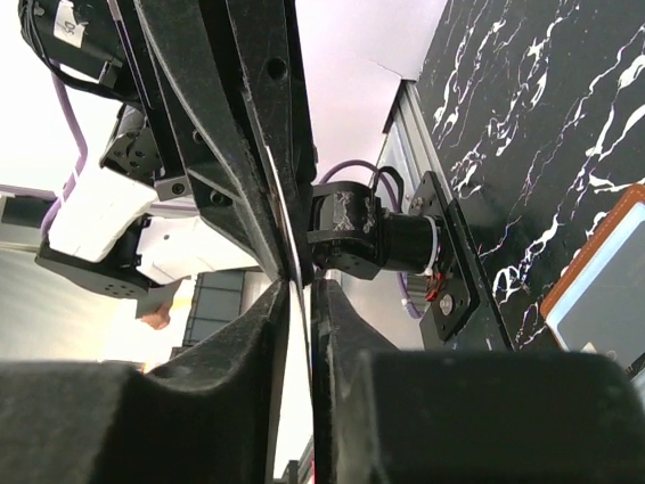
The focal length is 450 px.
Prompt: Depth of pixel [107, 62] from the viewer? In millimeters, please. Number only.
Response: 250

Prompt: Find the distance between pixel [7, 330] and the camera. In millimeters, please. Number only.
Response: 2394

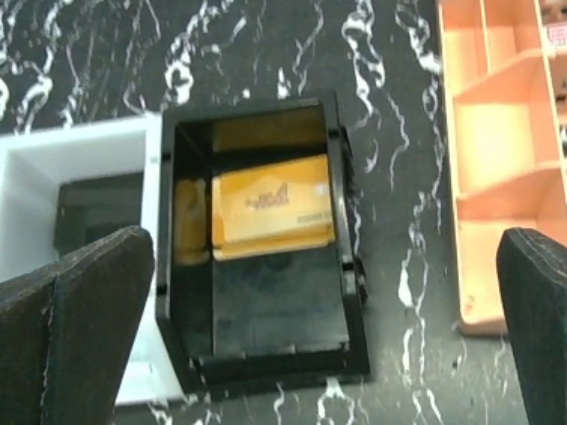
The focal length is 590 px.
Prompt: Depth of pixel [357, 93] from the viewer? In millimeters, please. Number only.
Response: 475

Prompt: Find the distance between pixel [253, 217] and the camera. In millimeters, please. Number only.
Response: 443

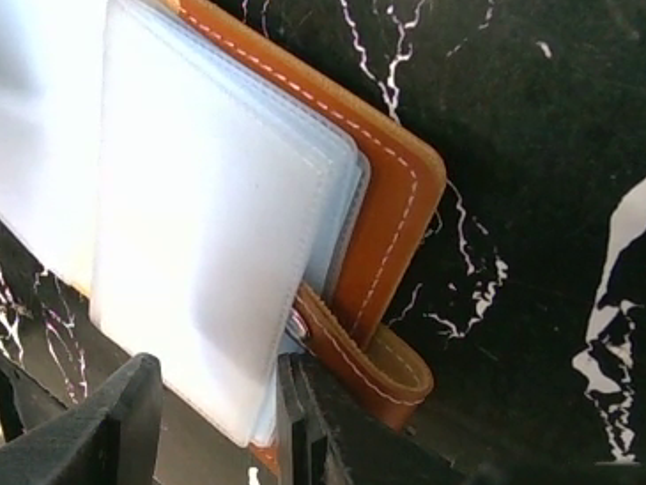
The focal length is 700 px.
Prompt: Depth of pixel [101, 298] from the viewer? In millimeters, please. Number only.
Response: 180

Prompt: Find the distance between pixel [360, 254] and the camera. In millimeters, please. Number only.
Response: 119

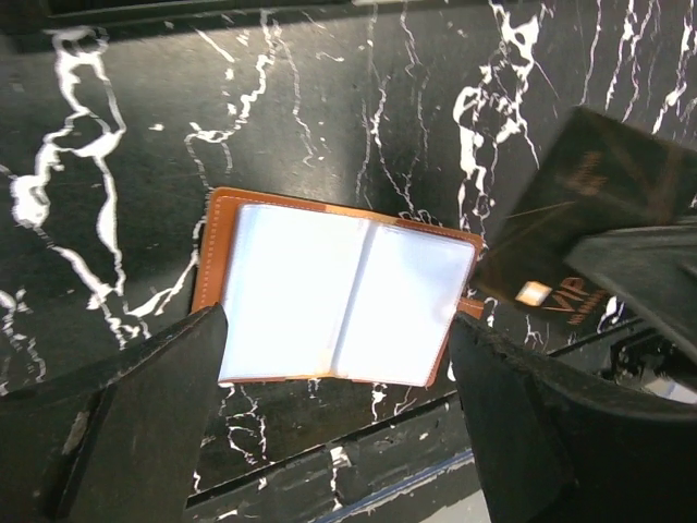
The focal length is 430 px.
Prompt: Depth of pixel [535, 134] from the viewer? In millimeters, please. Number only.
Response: 269

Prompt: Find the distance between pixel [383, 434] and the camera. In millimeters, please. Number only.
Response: 309

